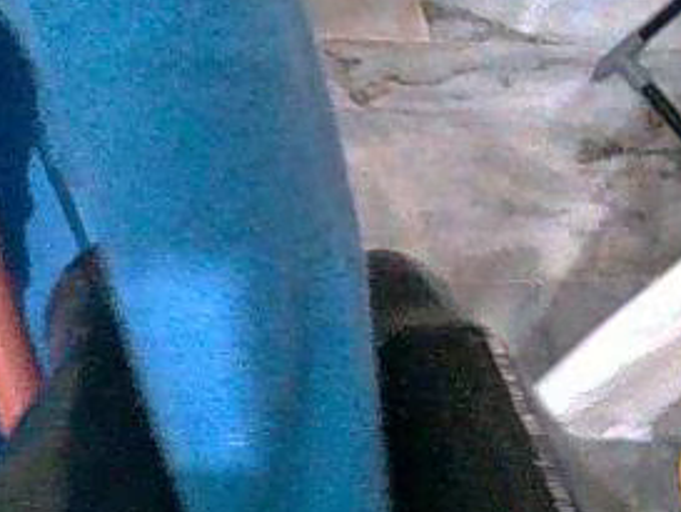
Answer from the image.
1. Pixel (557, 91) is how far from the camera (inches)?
approximately 45.9 inches
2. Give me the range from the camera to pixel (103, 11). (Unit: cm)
approximately 6.0 centimeters
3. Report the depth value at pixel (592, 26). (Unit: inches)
approximately 48.5 inches
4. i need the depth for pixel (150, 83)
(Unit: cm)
approximately 6.0 centimeters
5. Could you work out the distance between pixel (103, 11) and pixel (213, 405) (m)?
approximately 0.025 meters
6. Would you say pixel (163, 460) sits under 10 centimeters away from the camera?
yes
